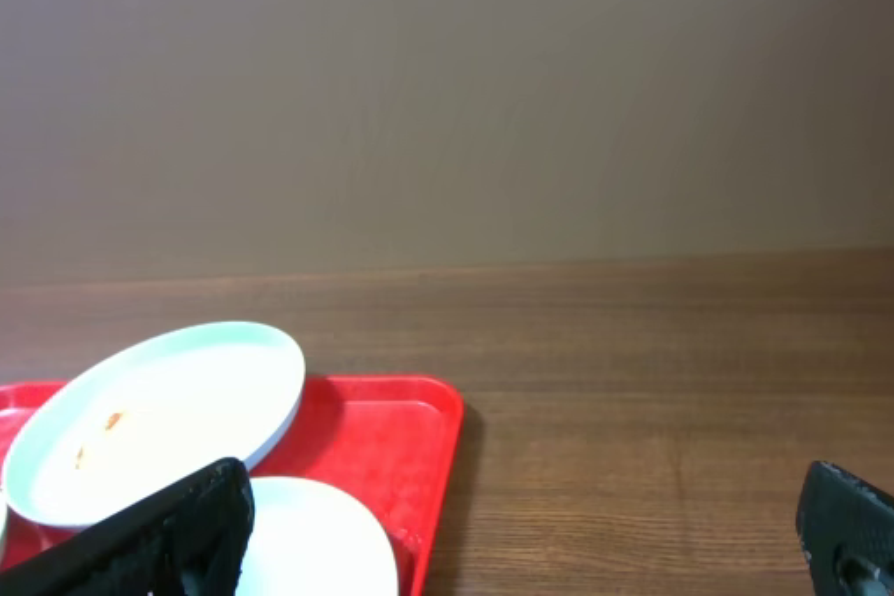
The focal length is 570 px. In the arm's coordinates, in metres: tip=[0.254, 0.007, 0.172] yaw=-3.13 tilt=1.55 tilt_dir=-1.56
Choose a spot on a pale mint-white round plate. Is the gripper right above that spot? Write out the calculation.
Pale mint-white round plate: at (188, 401)
Where the gripper would land: below the picture
Error right in the picture ≈ -0.261 m
Error up in the picture ≈ 0.264 m
Picture right, in the arm's axes = (cos(yaw), sin(yaw)) = (cos(-3.13), sin(-3.13)) = (-1.000, -0.012)
Picture up, in the arm's axes = (-sin(yaw), cos(yaw)) = (0.012, -1.000)
Move = error right × picture right + error up × picture up = -0.261 × (-1.000, -0.012) + 0.264 × (0.012, -1.000) = (0.264, -0.261) m
Target = tip + move = (0.254, 0.007) + (0.264, -0.261) = (0.518, -0.254) m
Distance to move = √(0.264² + (-0.261)²) = 0.371 m
Lined up (within 0.02 m)? 0.371 ≥ 0.02, so no
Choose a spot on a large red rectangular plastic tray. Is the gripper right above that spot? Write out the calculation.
Large red rectangular plastic tray: at (367, 443)
Where the gripper would land: below the picture
Error right in the picture ≈ -0.116 m
Error up in the picture ≈ 0.220 m
Picture right, in the arm's axes = (cos(yaw), sin(yaw)) = (cos(-3.13), sin(-3.13)) = (-1.000, -0.012)
Picture up, in the arm's axes = (-sin(yaw), cos(yaw)) = (0.012, -1.000)
Move = error right × picture right + error up × picture up = -0.116 × (-1.000, -0.012) + 0.220 × (0.012, -1.000) = (0.119, -0.219) m
Target = tip + move = (0.254, 0.007) + (0.119, -0.219) = (0.373, -0.212) m
Distance to move = √(0.119² + (-0.219)²) = 0.249 m
Lined up (within 0.02 m)? 0.249 ≥ 0.02, so no
